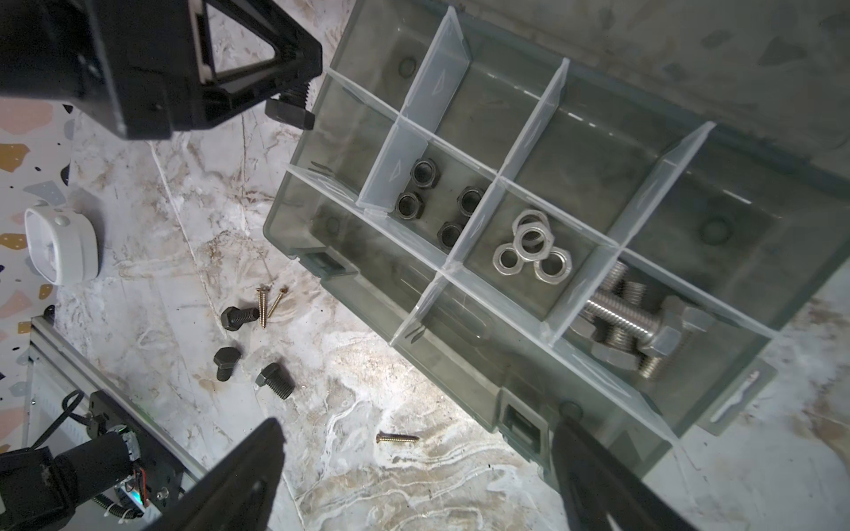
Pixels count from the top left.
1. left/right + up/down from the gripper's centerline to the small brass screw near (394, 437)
Left 2.0 centimeters, then down 16.1 centimeters.
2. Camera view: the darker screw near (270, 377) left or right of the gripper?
Left.
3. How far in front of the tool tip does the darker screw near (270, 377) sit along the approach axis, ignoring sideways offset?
Around 15.9 centimeters.
